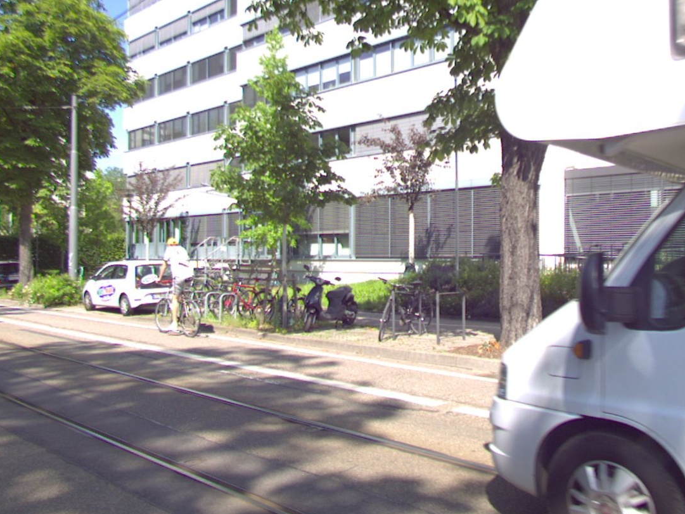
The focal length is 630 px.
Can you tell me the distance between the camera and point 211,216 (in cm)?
3793

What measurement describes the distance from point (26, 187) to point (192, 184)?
15.9 m

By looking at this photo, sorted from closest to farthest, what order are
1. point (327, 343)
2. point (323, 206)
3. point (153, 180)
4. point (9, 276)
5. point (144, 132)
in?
1. point (327, 343)
2. point (323, 206)
3. point (9, 276)
4. point (153, 180)
5. point (144, 132)

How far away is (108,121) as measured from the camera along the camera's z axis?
24107mm

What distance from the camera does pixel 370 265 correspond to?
26.3 meters

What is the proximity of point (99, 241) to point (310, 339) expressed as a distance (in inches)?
1300

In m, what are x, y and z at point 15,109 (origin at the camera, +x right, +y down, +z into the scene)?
(-11.12, -4.89, 22.51)

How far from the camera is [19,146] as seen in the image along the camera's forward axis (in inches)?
897

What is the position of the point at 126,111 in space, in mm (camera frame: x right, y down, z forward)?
(-15111, -9965, 45712)

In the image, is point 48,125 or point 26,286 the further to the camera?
point 26,286

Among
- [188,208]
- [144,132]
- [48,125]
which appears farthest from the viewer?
[144,132]

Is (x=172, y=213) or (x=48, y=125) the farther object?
(x=172, y=213)

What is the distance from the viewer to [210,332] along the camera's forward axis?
12.1 m

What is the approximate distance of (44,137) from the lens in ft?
75.6

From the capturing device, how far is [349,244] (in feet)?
90.2

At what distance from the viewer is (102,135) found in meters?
23.7

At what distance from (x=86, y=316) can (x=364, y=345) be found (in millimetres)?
10731

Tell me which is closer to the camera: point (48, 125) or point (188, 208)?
point (48, 125)

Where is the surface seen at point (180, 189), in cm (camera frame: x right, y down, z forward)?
(-1011, -411, 4056)

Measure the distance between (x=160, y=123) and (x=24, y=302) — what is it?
22045mm

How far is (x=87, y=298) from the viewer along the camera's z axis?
770 inches

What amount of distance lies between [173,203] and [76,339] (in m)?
25.4

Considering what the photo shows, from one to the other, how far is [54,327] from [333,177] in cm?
714
